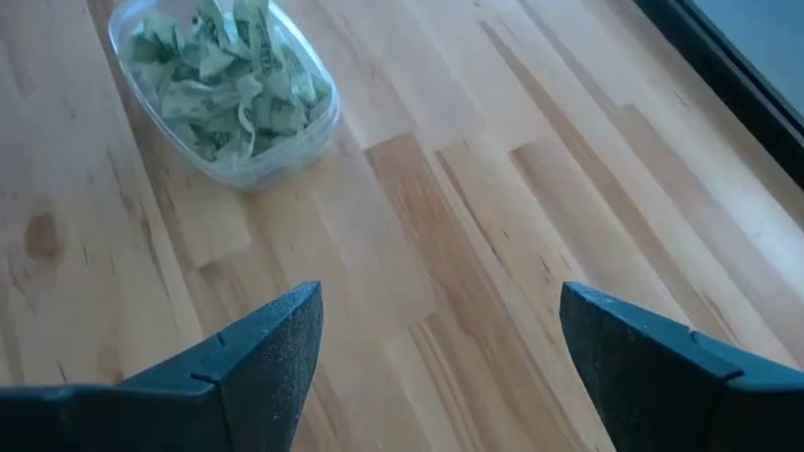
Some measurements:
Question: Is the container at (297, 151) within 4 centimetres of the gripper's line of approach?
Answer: No.

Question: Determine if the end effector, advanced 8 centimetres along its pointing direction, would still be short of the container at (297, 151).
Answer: Yes.

